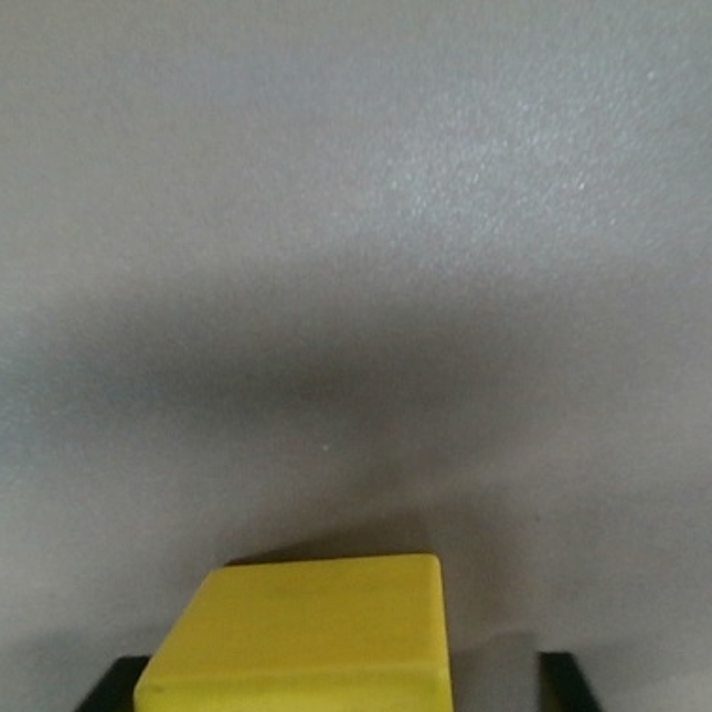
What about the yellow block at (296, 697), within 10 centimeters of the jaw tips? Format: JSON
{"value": true}

